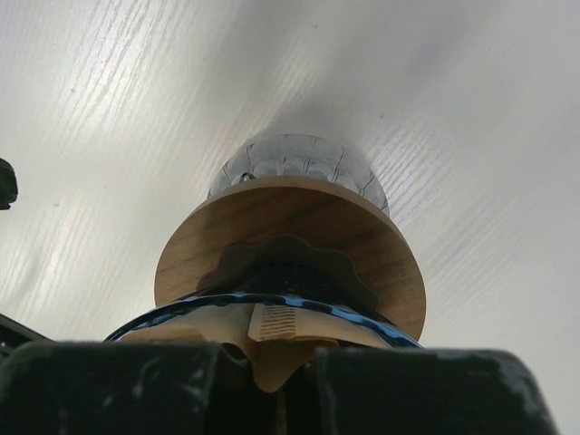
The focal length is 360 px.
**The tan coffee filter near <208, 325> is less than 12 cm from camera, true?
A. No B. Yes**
B

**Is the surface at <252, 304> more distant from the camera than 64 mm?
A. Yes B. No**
A

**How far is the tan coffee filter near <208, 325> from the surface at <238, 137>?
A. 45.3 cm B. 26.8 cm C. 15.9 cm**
C

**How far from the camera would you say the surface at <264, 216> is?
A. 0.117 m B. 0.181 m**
A

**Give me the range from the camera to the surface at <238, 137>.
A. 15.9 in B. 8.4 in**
B

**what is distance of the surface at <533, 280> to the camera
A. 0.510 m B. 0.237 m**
B

